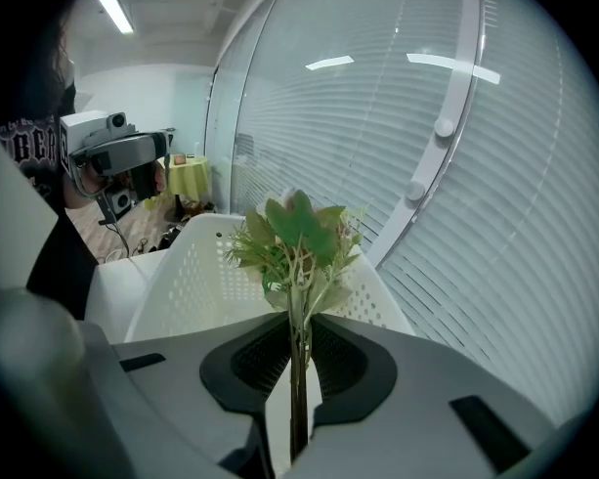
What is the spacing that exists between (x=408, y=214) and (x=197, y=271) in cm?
34.5

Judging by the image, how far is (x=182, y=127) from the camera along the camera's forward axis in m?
1.808

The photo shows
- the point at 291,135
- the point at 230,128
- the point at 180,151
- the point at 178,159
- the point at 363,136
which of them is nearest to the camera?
the point at 363,136

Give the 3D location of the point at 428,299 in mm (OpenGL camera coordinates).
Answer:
(232, -109, -204)

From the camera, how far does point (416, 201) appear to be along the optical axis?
19.7 centimetres

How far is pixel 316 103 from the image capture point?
0.315 metres

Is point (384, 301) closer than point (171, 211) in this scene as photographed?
Yes

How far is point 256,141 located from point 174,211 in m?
1.597

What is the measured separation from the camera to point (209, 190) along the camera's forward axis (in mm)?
1678

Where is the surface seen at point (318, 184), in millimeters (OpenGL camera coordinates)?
(49, 148, -378)

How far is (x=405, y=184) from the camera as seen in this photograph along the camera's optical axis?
21.6 centimetres

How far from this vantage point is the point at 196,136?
80.23 inches

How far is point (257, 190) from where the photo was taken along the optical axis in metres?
0.674

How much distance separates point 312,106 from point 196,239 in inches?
17.25

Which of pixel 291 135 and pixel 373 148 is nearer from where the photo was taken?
pixel 373 148

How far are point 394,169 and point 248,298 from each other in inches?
14.79

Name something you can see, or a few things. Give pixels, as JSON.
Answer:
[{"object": "ceiling", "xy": [174, 37]}, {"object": "strip light", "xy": [116, 10]}]

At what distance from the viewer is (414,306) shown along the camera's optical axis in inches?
8.88
